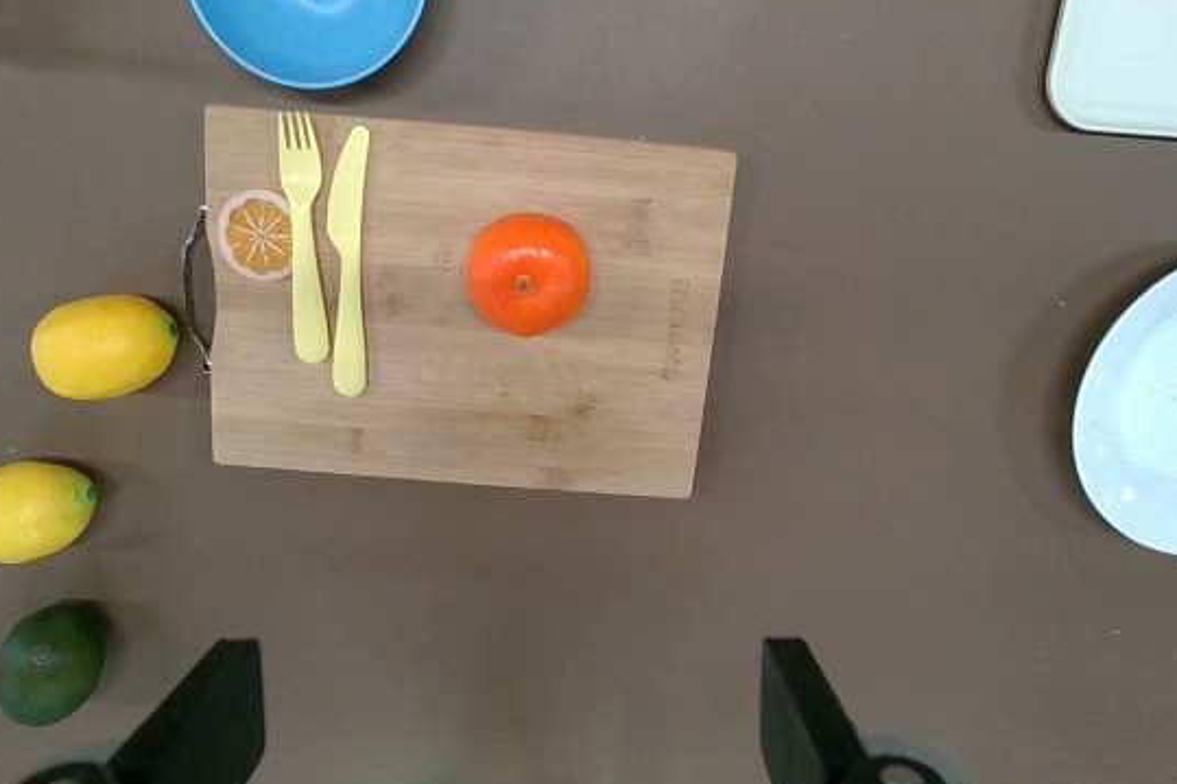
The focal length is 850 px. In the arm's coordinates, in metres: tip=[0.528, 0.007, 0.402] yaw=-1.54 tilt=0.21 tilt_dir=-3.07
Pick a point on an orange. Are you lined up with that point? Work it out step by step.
Orange: at (529, 260)
Spot straight below the gripper: (543, 272)
Offset right in the image: about -0.008 m
Offset up in the image: about 0.006 m
Image right, in the arm's axes = (cos(yaw), sin(yaw)) = (cos(-1.54), sin(-1.54)) = (0.031, -1.000)
Image up, in the arm's axes = (-sin(yaw), cos(yaw)) = (1.000, 0.031)
Move = offset right * image right + offset up * image up = -0.008 * (0.031, -1.000) + 0.006 * (1.000, 0.031) = (0.006, 0.008) m
Target = tip + move = (0.528, 0.007) + (0.006, 0.008) = (0.534, 0.015) m
Length of the move = sqrt(0.006^2 + 0.008^2) = 0.010 m
Lined up (within 0.02 m)? 0.010 < 0.02, so yes
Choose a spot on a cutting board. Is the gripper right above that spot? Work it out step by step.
Cutting board: at (588, 405)
Spot straight below the gripper: (543, 272)
Offset right in the image: about 0.027 m
Offset up in the image: about -0.105 m
Image right, in the arm's axes = (cos(yaw), sin(yaw)) = (cos(-1.54), sin(-1.54)) = (0.031, -1.000)
Image up, in the arm's axes = (-sin(yaw), cos(yaw)) = (1.000, 0.031)
Move = offset right * image right + offset up * image up = 0.027 * (0.031, -1.000) + (-0.105) * (1.000, 0.031) = (-0.104, -0.030) m
Target = tip + move = (0.528, 0.007) + (-0.104, -0.030) = (0.424, -0.023) m
Length of the move = sqrt((-0.104)^2 + (-0.030)^2) = 0.108 m
Lined up (within 0.02 m)? 0.108 >= 0.02, so no
